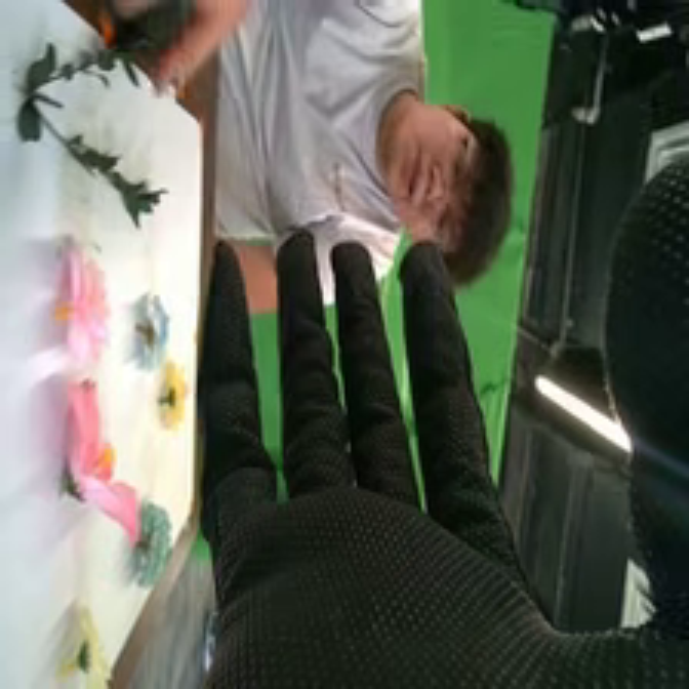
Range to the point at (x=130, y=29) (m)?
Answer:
I'd estimate 0.27 m.
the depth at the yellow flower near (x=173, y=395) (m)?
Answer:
I'd say 0.37 m.
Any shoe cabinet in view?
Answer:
No
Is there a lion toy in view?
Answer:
No
